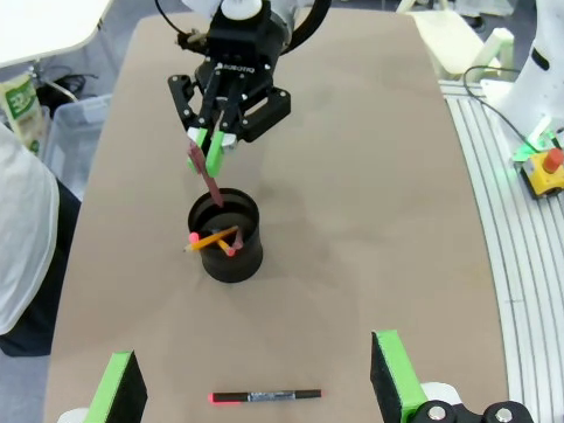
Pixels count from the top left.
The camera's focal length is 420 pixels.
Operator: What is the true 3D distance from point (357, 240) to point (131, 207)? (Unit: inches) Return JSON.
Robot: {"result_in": 13.0}
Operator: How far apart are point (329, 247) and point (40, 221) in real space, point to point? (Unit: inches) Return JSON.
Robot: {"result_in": 19.6}
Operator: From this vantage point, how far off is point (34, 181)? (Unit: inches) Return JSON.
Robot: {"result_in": 25.8}
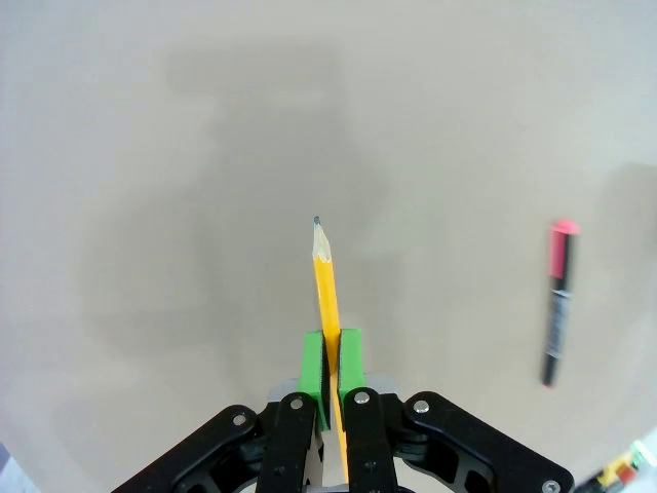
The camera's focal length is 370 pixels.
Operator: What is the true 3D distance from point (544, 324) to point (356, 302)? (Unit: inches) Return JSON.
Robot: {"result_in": 5.6}
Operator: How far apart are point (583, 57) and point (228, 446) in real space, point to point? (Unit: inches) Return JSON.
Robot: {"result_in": 10.6}
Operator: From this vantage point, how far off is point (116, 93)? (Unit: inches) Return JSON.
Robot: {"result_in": 5.7}
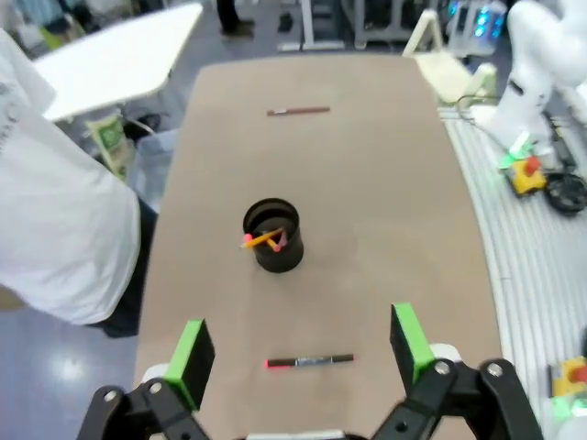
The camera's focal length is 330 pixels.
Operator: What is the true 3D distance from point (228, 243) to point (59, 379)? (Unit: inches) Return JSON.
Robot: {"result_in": 63.3}
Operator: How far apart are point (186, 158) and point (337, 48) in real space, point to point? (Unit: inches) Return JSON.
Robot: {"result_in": 87.9}
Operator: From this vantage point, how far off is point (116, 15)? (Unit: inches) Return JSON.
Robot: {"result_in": 130.8}
